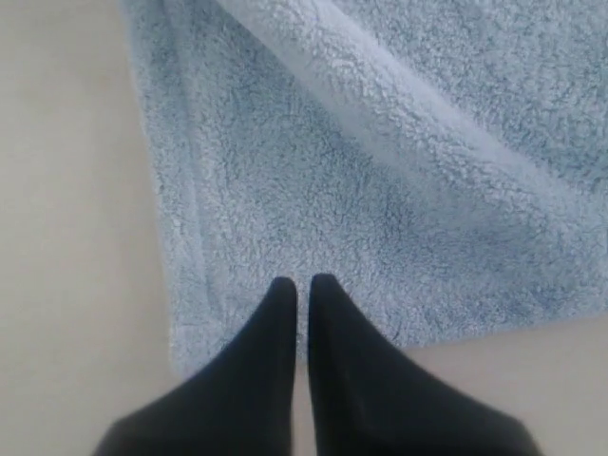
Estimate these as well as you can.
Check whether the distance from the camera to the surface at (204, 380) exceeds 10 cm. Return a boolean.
false

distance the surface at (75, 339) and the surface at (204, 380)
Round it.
About 15 cm apart.

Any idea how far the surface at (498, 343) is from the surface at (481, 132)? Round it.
My estimate is 8 cm.

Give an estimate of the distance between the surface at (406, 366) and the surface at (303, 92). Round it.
I get 12 cm.

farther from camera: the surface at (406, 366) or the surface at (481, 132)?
The surface at (481, 132) is the farther one.

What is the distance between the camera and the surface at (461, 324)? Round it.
Its depth is about 18 cm.

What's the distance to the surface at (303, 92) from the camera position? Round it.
Roughly 18 cm.

